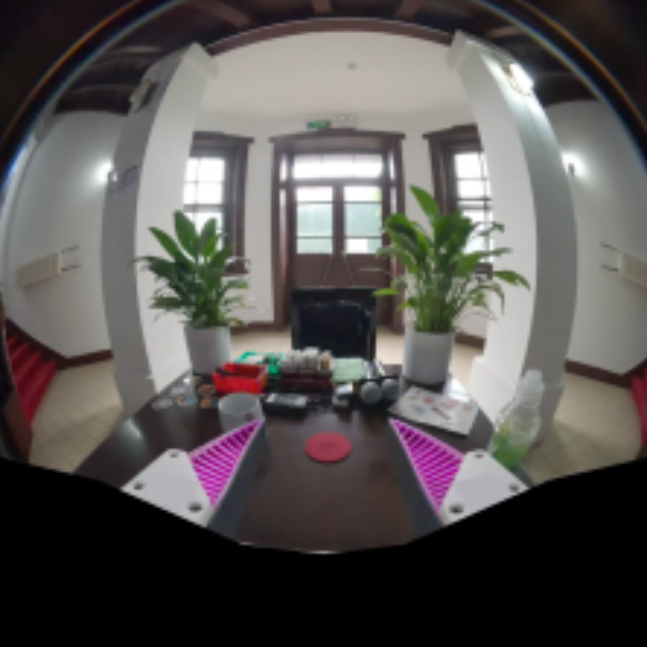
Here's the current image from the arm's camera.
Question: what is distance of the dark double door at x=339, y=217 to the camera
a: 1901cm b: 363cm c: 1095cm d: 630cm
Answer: b: 363cm

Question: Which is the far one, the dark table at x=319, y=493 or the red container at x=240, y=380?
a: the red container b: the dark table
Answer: a: the red container

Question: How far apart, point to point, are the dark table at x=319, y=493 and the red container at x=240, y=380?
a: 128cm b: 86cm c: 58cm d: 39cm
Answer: d: 39cm

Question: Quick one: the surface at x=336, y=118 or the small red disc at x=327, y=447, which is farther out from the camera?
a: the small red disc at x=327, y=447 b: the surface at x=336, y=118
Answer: b: the surface at x=336, y=118

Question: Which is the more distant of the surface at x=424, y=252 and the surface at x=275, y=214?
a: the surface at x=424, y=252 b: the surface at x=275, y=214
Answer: b: the surface at x=275, y=214

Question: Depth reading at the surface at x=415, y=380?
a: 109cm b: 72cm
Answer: b: 72cm

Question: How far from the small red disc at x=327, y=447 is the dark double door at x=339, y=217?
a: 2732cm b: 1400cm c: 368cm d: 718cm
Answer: c: 368cm

